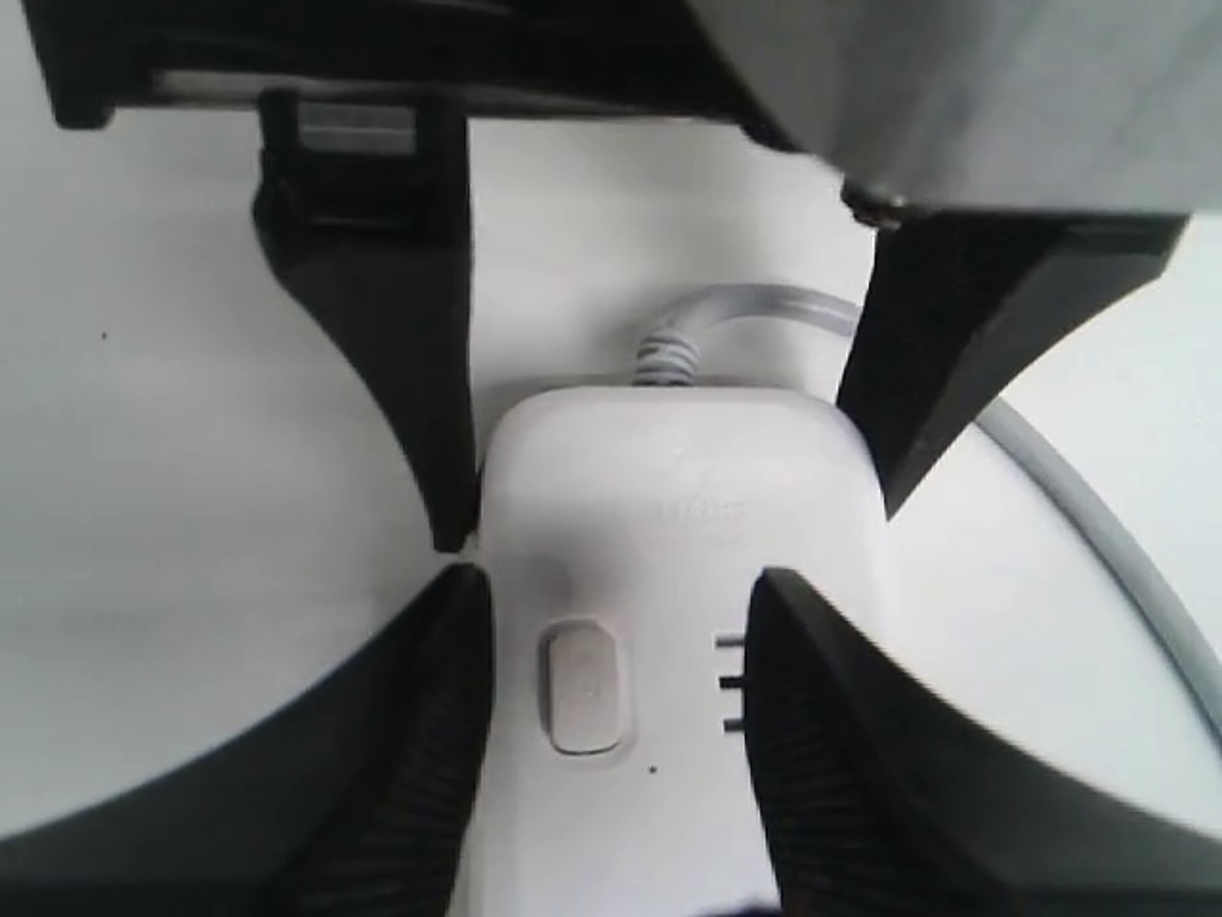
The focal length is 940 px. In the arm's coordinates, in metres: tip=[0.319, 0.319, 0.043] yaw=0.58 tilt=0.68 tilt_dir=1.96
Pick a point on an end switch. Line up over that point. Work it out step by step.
End switch: pixel (583, 688)
Where the gripper would land: (590, 688)
Gap right in the image ≈ -0.001 m
Gap up in the image ≈ 0.000 m
Image right, in the arm's axes = (cos(yaw), sin(yaw)) = (cos(0.58), sin(0.58)) = (0.836, 0.548)
Image up, in the arm's axes = (-sin(yaw), cos(yaw)) = (-0.548, 0.836)
Move = gap right * image right + gap up * image up = -0.001 * (0.836, 0.548) + 0.000 * (-0.548, 0.836) = (-0.001, -0.001) m
New position = tip + move = (0.319, 0.319) + (-0.001, -0.001) = (0.318, 0.318) m
Distance to move = sqrt((-0.001)^2 + (-0.001)^2) = 0.001 m
Lined up to begin with (within 0.02 m)? 0.001 < 0.02, so yes
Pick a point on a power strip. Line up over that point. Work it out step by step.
Power strip: pixel (671, 478)
Where the gripper would land: (590, 688)
Gap right in the image ≈ 0.013 m
Gap up in the image ≈ 0.033 m
Image right, in the arm's axes = (cos(yaw), sin(yaw)) = (cos(0.58), sin(0.58)) = (0.836, 0.548)
Image up, in the arm's axes = (-sin(yaw), cos(yaw)) = (-0.548, 0.836)
Move = gap right * image right + gap up * image up = 0.013 * (0.836, 0.548) + 0.033 * (-0.548, 0.836) = (-0.007, 0.035) m
New position = tip + move = (0.319, 0.319) + (-0.007, 0.035) = (0.312, 0.354) m
Distance to move = sqrt((-0.007)^2 + 0.035^2) = 0.036 m
Lined up to begin with (within 0.02 m)? 0.036 >= 0.02, so no
